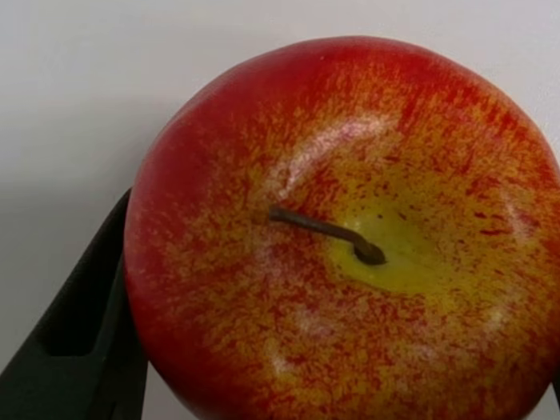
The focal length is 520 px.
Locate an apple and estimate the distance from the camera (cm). 352,257, 7 cm
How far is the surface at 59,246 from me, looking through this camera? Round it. From the viewpoint of this photo, the surface at 59,246 is 15 cm away.
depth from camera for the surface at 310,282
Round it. The photo places the surface at 310,282 at a depth of 7 cm.
